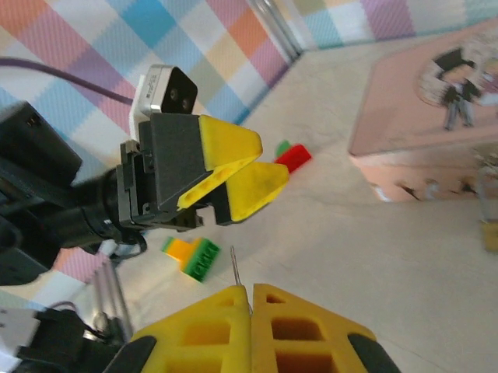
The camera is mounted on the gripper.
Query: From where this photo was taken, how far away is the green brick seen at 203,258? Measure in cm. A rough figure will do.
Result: 49 cm
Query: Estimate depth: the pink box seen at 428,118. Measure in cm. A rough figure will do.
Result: 30 cm
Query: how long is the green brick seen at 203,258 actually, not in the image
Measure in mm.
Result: 61 mm
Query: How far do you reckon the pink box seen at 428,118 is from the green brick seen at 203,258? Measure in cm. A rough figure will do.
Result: 36 cm
